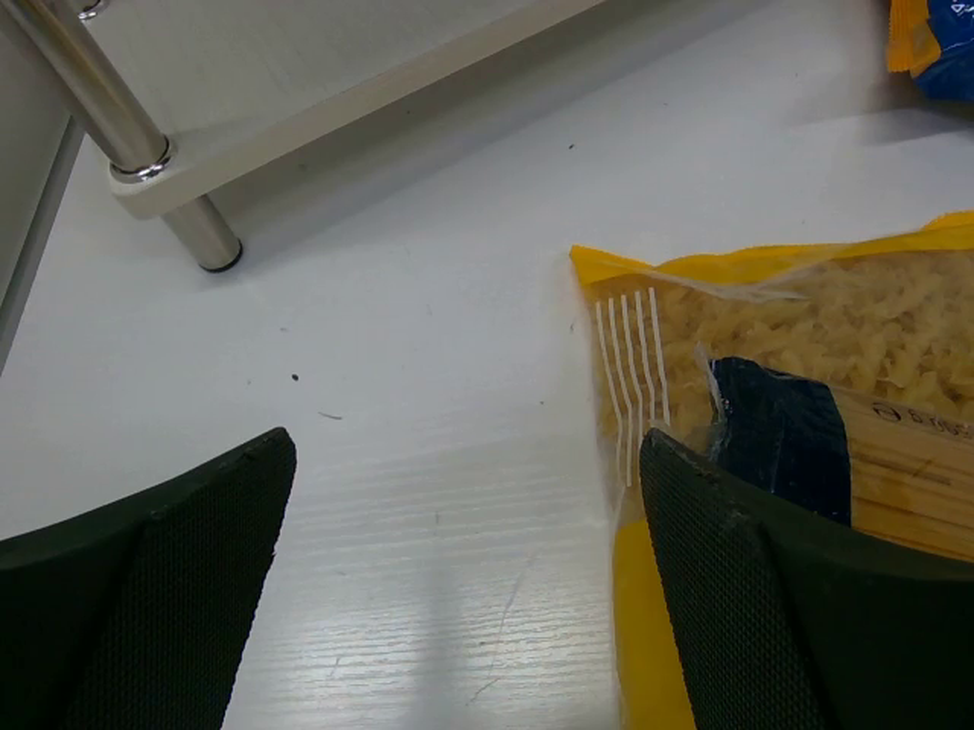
Along the approach vector, what's the offset from the TCP to the big yellow bag seen at [874, 315]? Measure in inches.

2.8 in.

How far across, left or right, is the big yellow bag seen at [874, 315] from the jaws? Measure in inches.

Right: 5.7 in.

